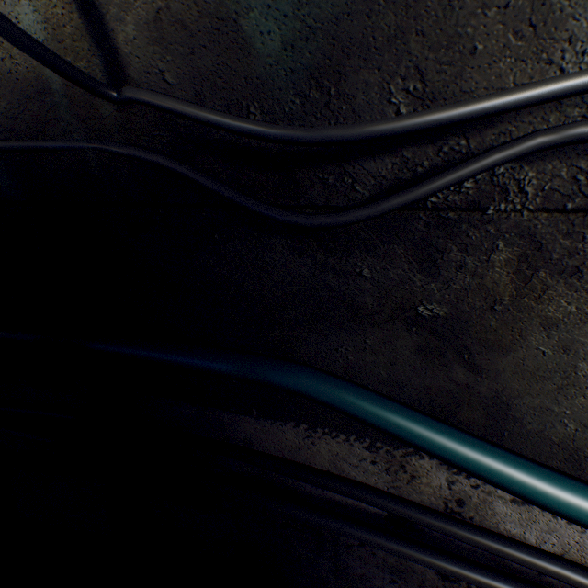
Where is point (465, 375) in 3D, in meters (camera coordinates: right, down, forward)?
(0.58, 0.28, 1.00)

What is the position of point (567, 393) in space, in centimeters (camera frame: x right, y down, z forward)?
(82, 30, 88)

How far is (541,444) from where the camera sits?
945 mm

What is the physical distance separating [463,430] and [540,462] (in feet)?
0.75

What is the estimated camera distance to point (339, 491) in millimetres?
1186

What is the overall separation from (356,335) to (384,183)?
52cm

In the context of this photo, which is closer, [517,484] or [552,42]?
[552,42]

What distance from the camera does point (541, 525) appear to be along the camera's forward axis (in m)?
1.00

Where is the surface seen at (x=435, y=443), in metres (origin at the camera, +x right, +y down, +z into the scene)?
(0.45, 0.47, 0.94)

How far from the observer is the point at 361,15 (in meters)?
0.68

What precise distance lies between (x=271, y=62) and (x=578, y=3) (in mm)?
653

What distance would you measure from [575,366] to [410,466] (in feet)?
2.19

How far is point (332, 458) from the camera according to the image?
49.5 inches

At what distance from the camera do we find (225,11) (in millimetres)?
743

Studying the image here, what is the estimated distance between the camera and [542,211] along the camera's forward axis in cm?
77

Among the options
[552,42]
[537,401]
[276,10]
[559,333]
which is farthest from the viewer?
[537,401]

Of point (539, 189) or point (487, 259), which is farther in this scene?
point (487, 259)

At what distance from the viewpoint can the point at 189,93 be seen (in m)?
0.88

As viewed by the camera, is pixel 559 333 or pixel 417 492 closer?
pixel 559 333

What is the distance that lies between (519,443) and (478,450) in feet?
0.62

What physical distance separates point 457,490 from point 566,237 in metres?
0.96

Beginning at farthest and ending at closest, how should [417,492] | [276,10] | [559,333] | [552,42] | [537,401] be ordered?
1. [417,492]
2. [537,401]
3. [559,333]
4. [276,10]
5. [552,42]

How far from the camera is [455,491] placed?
1.12 m
